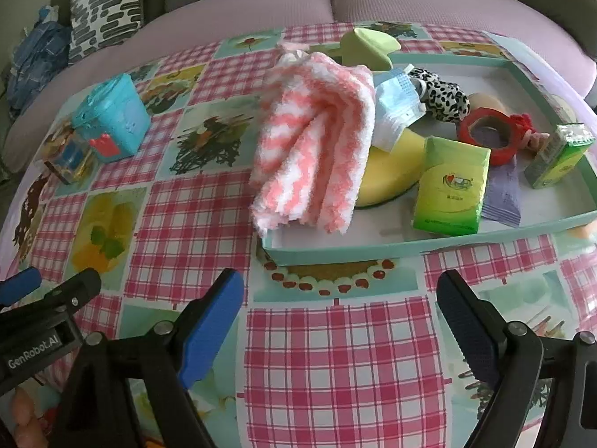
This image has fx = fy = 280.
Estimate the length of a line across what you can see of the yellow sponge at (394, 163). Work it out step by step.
True size ≈ 5.8 cm
Opposite edges: (385, 201), (404, 129)
Apparent size = √((404 - 385)² + (201 - 129)²) = 74 px
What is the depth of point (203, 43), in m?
0.454
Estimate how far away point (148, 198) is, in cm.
23.0
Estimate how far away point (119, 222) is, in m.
0.215
